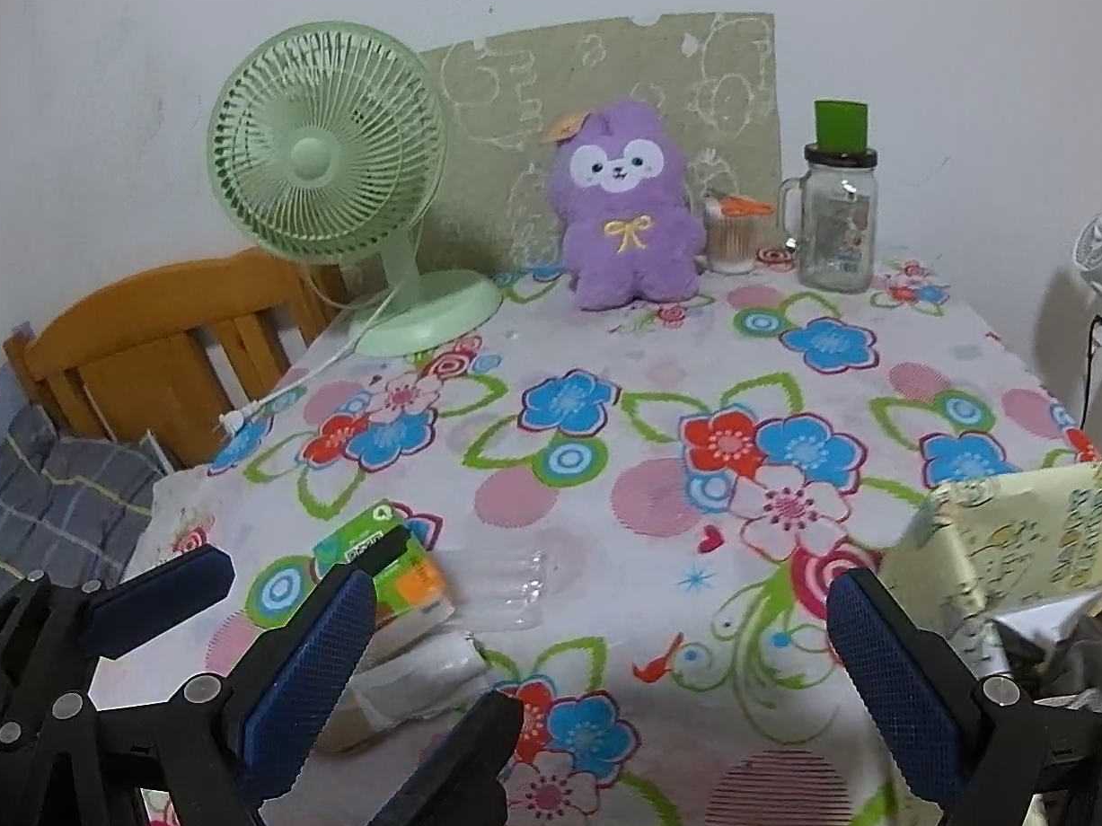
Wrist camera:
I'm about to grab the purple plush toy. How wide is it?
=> About 12.4 centimetres
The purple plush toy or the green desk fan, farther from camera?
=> The purple plush toy
